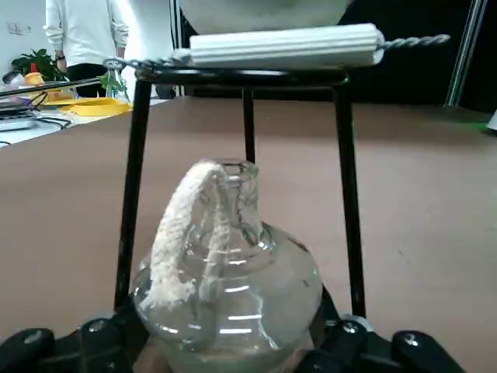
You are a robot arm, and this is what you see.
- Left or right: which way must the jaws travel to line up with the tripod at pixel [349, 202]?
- Right
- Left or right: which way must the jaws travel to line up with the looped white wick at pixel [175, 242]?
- Left
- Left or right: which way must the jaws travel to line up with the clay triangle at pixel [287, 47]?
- Right
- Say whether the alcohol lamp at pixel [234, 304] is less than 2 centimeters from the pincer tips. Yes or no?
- No
